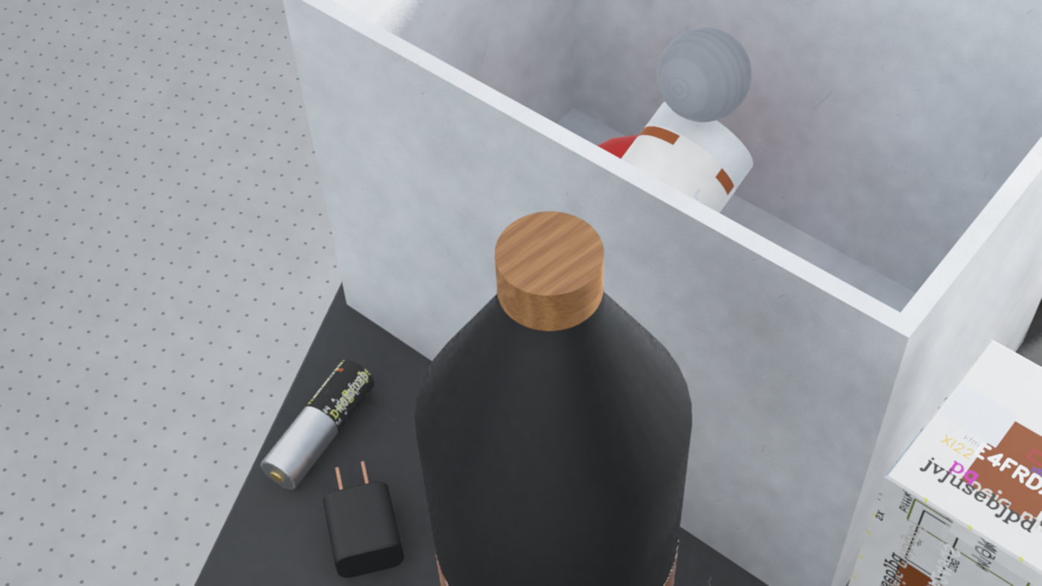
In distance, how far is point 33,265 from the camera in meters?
1.884

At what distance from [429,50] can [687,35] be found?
0.137m

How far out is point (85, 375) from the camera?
1.770 metres

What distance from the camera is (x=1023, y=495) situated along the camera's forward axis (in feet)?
1.457

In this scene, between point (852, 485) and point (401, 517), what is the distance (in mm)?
233

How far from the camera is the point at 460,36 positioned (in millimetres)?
716

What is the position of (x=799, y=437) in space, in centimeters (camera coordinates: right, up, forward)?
(11.1, -5.7, 56.1)

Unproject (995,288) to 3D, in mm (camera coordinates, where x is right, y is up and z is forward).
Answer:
(193, 2, 576)

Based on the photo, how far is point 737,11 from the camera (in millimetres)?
711

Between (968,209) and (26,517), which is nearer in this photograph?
(968,209)

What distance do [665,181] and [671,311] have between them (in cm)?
10.7

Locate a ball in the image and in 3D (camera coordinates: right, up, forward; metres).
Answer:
(704, 74), at (0.081, 0.096, 0.623)

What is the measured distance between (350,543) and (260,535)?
2.20 inches

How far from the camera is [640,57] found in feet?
2.572

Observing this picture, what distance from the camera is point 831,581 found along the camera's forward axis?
2.032ft

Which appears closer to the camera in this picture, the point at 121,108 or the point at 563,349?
the point at 563,349

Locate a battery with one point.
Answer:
[317, 424]

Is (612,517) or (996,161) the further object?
(996,161)

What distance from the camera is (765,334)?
530 mm
